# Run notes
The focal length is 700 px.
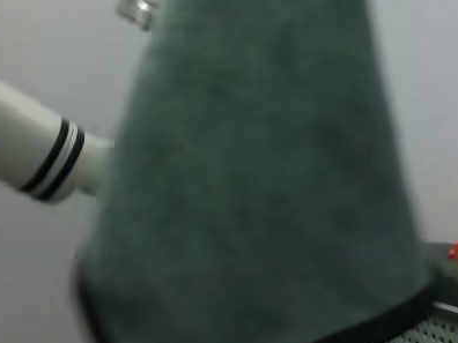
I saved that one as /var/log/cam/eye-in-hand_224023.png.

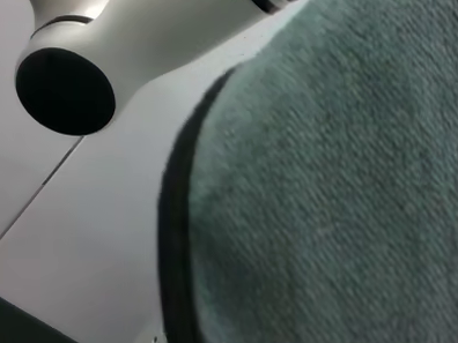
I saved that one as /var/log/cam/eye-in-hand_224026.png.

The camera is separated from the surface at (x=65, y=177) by 69 cm.
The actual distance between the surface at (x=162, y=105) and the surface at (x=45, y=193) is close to 14 cm.
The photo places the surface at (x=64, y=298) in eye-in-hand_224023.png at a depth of 76 cm.
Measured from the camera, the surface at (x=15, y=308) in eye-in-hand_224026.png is 69 cm away.
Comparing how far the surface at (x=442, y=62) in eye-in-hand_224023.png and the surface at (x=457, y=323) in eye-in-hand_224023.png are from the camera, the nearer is the surface at (x=457, y=323) in eye-in-hand_224023.png.
